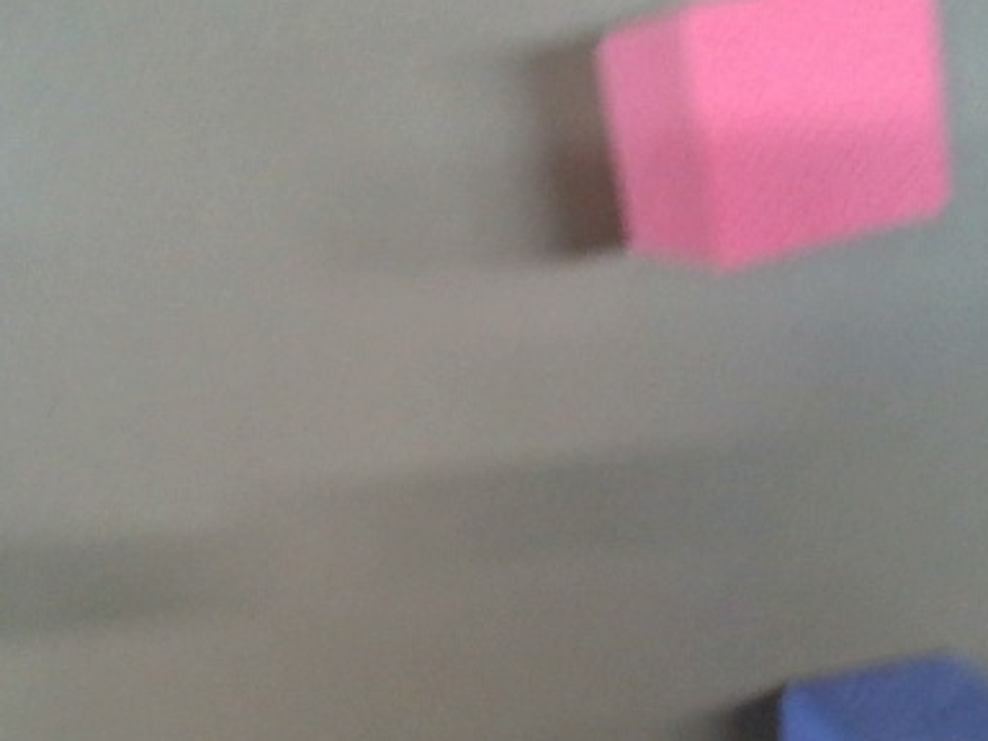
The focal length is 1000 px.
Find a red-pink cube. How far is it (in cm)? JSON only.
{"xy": [778, 109], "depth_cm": 22.6}
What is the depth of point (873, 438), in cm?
32.1
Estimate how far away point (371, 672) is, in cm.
31.3
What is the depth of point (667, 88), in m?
0.238
